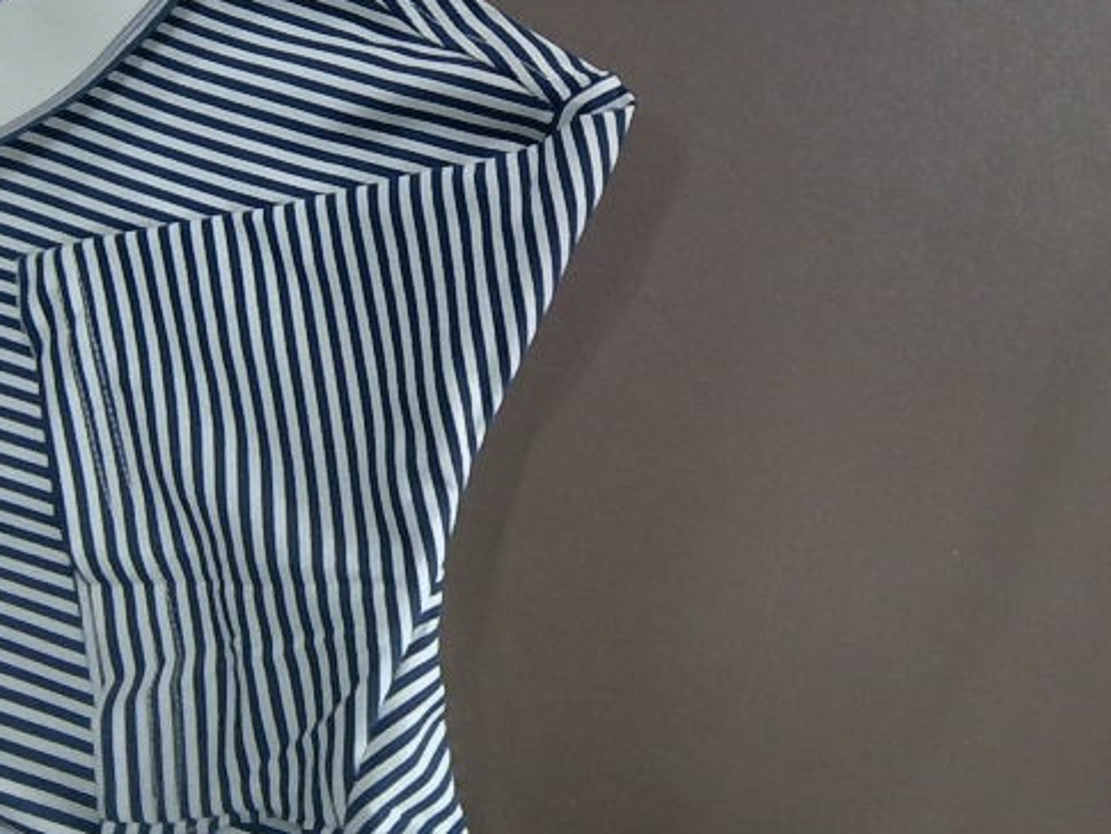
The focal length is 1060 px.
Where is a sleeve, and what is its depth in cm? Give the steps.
Position in the image: (276, 381)
Edge pixels: (26, 333), (481, 439)
Apparent span = sqrt((481 - 26)^2 + (439 - 333)^2) = 467 px
Real span: about 13.5 cm
Depth = focal length * real span / apparent span = 1060 * 13.5 / 467 = 30.6 cm
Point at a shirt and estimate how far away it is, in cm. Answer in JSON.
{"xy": [221, 193], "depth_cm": 30.7}
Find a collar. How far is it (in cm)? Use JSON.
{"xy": [12, 65], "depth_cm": 30.9}
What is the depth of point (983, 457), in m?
0.286
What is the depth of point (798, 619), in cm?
28.6
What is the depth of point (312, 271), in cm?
30.1
